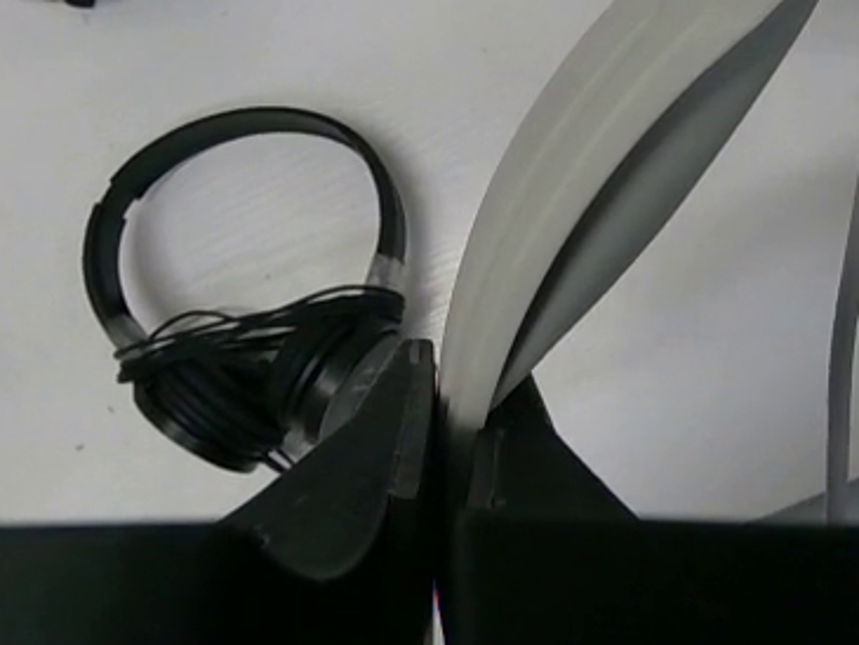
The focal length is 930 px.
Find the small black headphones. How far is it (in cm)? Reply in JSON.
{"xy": [227, 384], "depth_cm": 40.6}
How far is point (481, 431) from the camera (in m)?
0.108
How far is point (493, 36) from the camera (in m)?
0.458
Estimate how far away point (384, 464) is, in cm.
9.7
